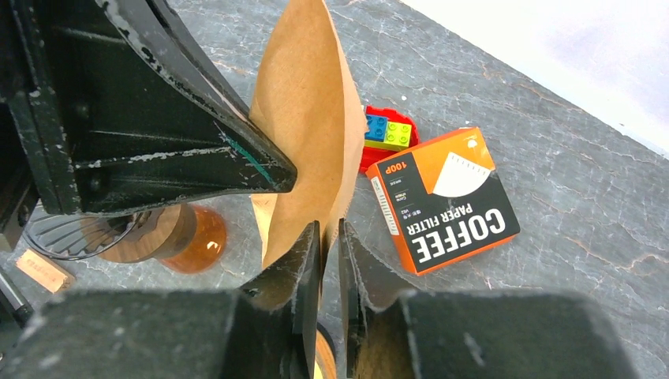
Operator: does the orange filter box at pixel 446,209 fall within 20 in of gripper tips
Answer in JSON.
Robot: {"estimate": true}
